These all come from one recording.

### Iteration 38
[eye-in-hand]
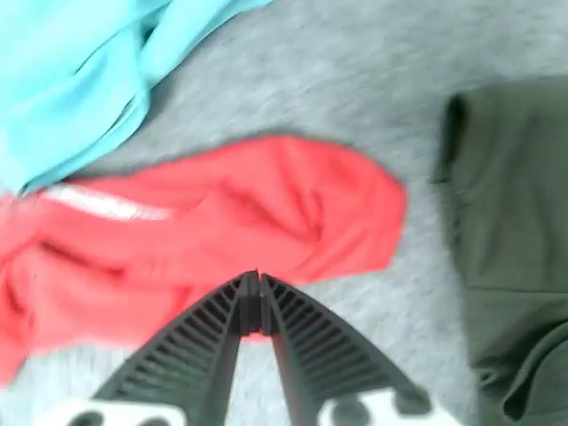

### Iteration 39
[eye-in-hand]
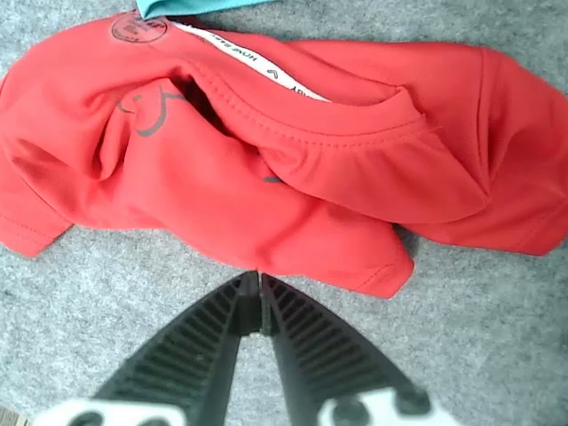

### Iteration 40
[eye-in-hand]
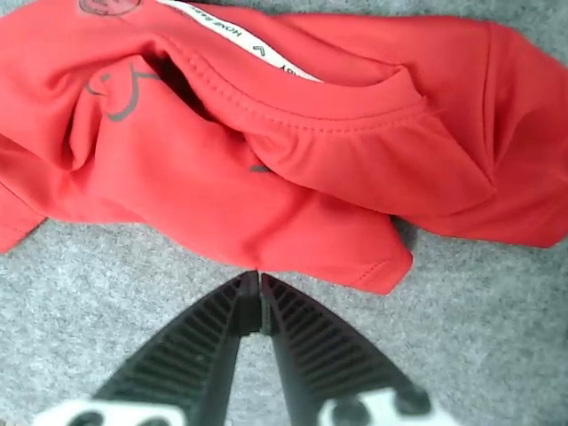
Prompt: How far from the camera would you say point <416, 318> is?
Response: approx. 20.4 cm

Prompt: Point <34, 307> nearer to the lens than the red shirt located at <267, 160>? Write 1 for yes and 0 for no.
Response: 0

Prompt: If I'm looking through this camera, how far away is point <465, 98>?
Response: approx. 15.6 cm

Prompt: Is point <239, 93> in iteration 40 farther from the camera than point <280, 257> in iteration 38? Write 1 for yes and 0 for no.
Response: 0

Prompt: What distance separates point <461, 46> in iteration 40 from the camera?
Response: approx. 15.4 cm

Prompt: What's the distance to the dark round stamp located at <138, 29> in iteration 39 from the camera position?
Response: approx. 17.3 cm

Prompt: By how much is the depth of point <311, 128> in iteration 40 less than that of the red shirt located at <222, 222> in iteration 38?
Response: 7.3 cm

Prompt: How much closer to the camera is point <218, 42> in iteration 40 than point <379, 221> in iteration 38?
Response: 9.2 cm

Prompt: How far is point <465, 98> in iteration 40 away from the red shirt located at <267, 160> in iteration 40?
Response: approx. 8.1 cm

